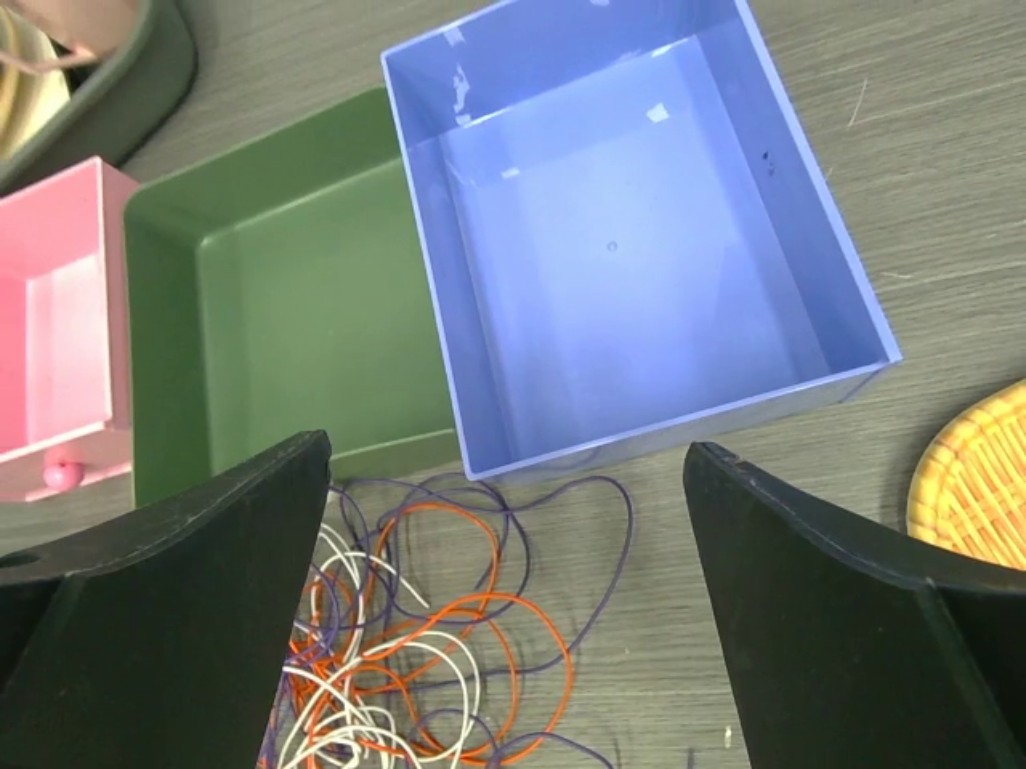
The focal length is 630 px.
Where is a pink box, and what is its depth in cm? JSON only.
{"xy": [66, 393], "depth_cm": 42.2}
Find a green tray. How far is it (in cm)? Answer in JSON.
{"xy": [145, 80], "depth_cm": 41.6}
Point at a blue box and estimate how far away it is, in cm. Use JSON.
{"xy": [650, 287], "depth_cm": 32.4}
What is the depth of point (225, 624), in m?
0.099
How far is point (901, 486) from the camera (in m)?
0.274
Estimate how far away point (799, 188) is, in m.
0.255
